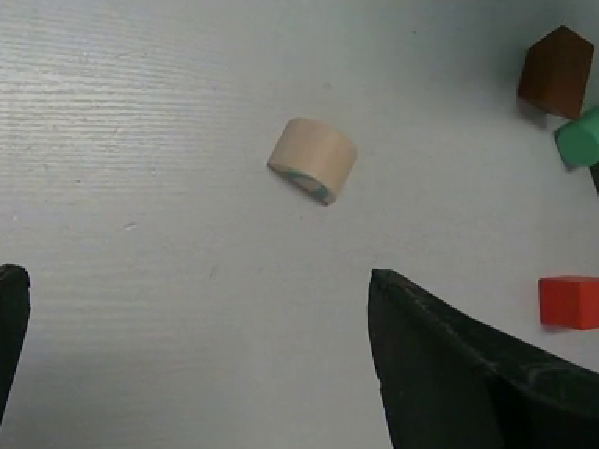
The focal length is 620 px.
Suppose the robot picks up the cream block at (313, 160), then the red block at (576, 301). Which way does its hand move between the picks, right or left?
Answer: right
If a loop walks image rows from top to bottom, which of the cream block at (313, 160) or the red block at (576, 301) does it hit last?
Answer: the red block
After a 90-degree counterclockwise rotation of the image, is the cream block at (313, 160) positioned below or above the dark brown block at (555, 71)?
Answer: below
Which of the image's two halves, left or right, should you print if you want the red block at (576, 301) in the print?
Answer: right
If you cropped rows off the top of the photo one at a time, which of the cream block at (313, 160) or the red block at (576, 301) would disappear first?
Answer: the cream block
